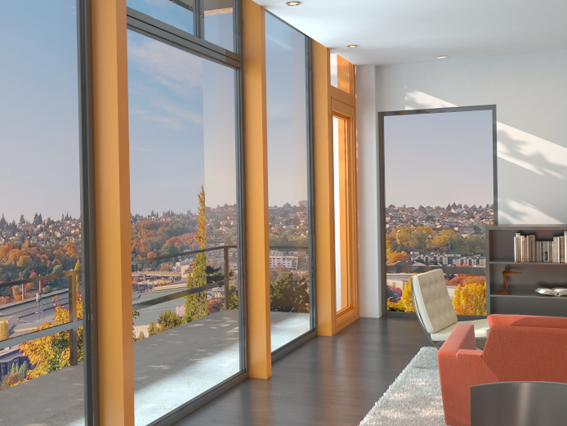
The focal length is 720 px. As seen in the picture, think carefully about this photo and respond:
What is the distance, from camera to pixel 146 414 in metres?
4.66

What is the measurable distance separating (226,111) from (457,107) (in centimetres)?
400

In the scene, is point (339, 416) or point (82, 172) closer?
point (82, 172)

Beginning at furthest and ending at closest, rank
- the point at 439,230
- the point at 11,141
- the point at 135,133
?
the point at 439,230, the point at 135,133, the point at 11,141

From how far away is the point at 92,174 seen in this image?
13.3 ft

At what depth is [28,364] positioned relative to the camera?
3.58m

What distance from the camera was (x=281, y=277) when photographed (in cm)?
707

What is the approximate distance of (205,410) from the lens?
5.23 meters

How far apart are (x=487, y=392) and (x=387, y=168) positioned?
23.4ft

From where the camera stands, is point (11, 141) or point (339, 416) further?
point (339, 416)

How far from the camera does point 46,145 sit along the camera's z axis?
3.71m

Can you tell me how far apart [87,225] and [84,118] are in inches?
23.8

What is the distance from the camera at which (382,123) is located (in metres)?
9.22

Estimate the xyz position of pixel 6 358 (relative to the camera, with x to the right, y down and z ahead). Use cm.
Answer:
(-133, 70, 343)

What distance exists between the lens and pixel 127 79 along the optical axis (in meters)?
4.47

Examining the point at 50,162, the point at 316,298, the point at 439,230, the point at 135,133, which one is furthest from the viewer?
the point at 439,230

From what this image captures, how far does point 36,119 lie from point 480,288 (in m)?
6.55

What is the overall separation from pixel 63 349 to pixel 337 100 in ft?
17.1

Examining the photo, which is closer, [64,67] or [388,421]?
[64,67]

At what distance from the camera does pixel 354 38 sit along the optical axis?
7.52 m

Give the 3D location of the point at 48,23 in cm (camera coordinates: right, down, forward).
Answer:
(-124, -100, 374)

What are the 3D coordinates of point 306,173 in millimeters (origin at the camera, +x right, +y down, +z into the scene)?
(248, -424, 7844)

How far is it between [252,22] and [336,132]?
276 cm
